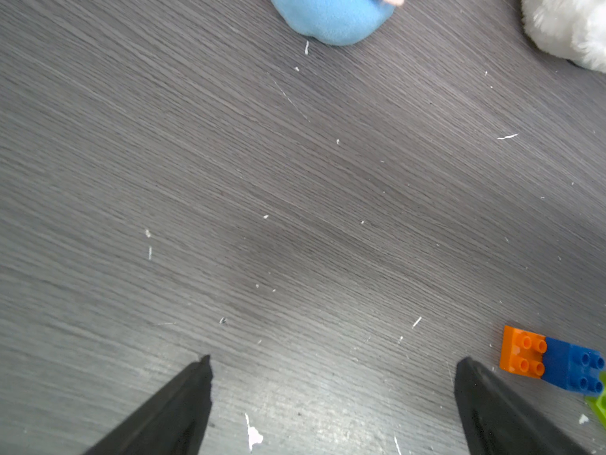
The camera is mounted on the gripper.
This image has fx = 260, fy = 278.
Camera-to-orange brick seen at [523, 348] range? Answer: about 204 mm
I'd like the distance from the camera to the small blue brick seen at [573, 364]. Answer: about 196 mm
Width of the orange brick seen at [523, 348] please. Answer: about 34 mm
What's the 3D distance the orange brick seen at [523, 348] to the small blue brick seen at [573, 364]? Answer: about 33 mm
